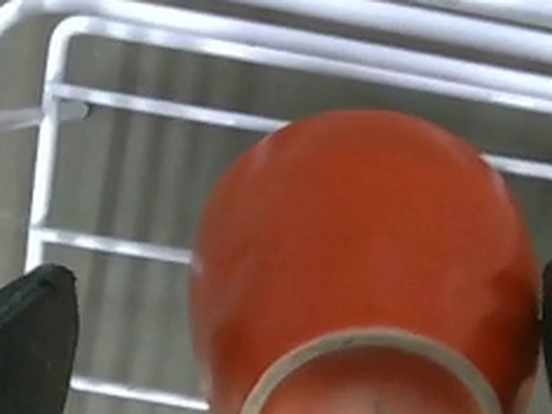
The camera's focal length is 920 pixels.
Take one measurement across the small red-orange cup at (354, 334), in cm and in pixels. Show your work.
True size ~ 5.4 cm
Edges: (193, 334), (536, 334)
Size in pixels = 536 - 193 = 343 px
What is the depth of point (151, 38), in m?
0.20
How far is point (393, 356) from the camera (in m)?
0.12
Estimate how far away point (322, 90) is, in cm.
19.9
